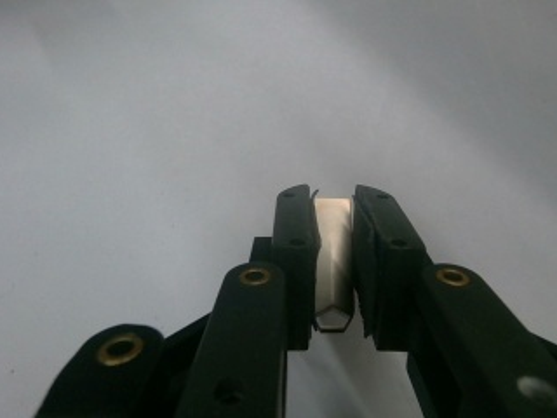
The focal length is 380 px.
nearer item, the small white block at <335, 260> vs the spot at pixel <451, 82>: the small white block at <335, 260>
